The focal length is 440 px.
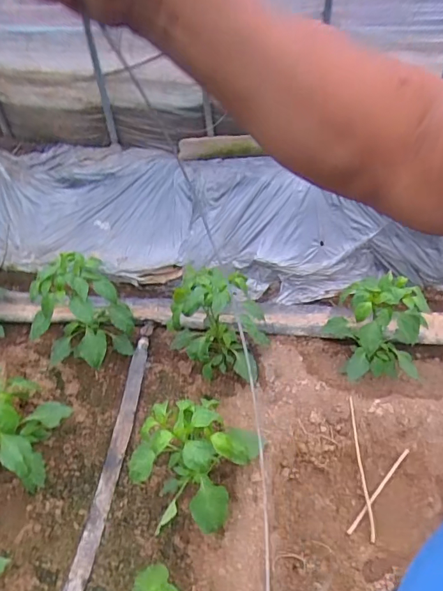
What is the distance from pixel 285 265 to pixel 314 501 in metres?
0.895

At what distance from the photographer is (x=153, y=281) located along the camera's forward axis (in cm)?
175.5

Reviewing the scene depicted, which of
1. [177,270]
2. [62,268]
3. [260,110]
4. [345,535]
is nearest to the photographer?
[260,110]

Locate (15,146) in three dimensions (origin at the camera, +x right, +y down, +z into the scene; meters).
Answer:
(-0.858, -0.621, 1.819)

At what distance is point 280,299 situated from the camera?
1782 mm

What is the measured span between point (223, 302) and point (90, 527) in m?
0.782

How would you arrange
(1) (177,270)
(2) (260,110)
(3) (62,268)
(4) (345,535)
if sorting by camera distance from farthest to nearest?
(1) (177,270) → (3) (62,268) → (4) (345,535) → (2) (260,110)

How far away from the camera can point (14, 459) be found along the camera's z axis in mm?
1181

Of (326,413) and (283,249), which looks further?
(283,249)

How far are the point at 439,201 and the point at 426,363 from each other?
1.495 meters

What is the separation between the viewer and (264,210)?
1818 millimetres

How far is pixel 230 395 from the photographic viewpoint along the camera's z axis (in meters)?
1.574

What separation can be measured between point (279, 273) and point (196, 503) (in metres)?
0.978

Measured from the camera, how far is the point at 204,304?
1.395 m

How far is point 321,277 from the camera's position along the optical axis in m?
1.820

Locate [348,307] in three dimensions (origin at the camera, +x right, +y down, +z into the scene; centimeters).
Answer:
(50.0, 4.7, 172.4)

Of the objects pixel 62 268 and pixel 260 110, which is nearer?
pixel 260 110

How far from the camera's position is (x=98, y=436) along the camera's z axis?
4.821 feet

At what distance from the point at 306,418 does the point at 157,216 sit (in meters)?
0.954

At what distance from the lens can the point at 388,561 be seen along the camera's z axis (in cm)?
118.9

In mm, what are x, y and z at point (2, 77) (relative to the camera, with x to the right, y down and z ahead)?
(-809, -804, 1611)

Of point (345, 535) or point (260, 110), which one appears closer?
point (260, 110)

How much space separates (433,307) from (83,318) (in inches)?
56.85
